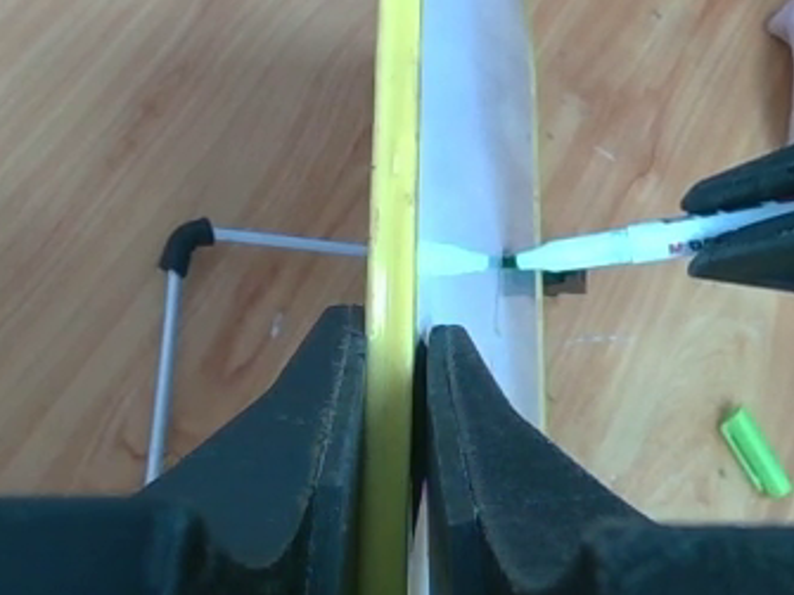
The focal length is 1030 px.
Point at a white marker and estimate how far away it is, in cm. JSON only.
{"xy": [657, 240], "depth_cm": 25.4}
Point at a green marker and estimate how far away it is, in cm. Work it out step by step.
Pixel: (747, 442)
Edge pixels: (730, 415), (782, 497)
Apparent span = sqrt((782 - 730)**2 + (497 - 415)**2) = 97 px
Actual span ~ 4.1 cm
Depth = focal length * actual span / apparent span = 1030 * 4.1 / 97 = 43.5 cm
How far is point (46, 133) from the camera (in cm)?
38.6
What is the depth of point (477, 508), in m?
0.08
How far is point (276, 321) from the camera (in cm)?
39.3
